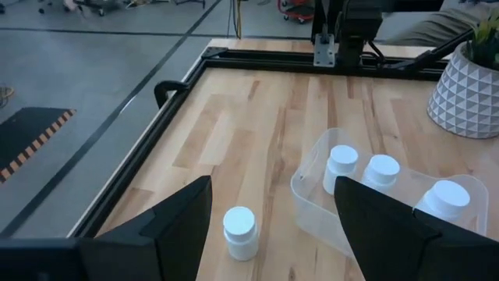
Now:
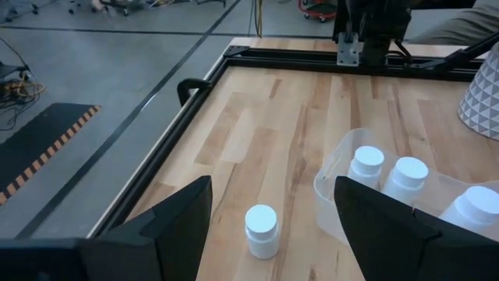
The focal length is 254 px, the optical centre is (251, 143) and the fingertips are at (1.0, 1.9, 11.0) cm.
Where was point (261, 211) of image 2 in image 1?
[239, 212]
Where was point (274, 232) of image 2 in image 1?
[253, 233]
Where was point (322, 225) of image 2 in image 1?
[301, 225]
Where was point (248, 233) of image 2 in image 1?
[226, 236]
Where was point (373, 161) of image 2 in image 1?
[347, 159]
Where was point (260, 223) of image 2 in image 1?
[237, 225]
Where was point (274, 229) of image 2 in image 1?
[253, 230]
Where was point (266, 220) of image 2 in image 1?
[244, 221]
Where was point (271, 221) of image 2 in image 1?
[249, 222]
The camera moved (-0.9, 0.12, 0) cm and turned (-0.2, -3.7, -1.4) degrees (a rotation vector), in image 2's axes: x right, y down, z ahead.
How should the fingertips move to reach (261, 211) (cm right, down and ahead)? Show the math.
Same point in image 1: (239, 212)
Lens distortion: small
With the camera's turn undone = (239, 212) rotated by (0.2, 3.7, 1.4) degrees = (254, 211)
Disparity in x = 254 - 261 = -7 px, too small to triangulate
Estimated depth ~ 30.1 cm
Right of the camera = (x - centre x) * depth / focal length = (261 - 251) * 30.1 / 254 = 1.2 cm
Down from the camera = (y - centre y) * depth / focal length = (211 - 143) * 30.1 / 254 = 8.1 cm
From the fingertips = (right, down, depth) - fingertips = (1.2, 8.1, 30.1) - (1.0, 1.9, 11.0) = (0.2, 6.2, 19.1) cm
If I closed now, would that point be between the fingertips? no
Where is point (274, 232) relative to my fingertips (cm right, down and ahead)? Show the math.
Same point in image 1: (253, 233)
Lens distortion: small
With the camera's turn undone = (253, 233) rotated by (0.2, 3.7, 1.4) degrees = (267, 232)
Disparity in x = 267 - 274 = -7 px, too small to triangulate
Estimated depth ~ 29.9 cm
Right of the camera = (x - centre x) * depth / focal length = (274 - 251) * 29.9 / 254 = 2.7 cm
Down from the camera = (y - centre y) * depth / focal length = (232 - 143) * 29.9 / 254 = 10.5 cm
From the fingertips = (right, down, depth) - fingertips = (2.7, 10.5, 29.9) - (1.0, 1.9, 11.0) = (1.7, 8.6, 18.9) cm
If I closed now, would that point be between the fingertips? no
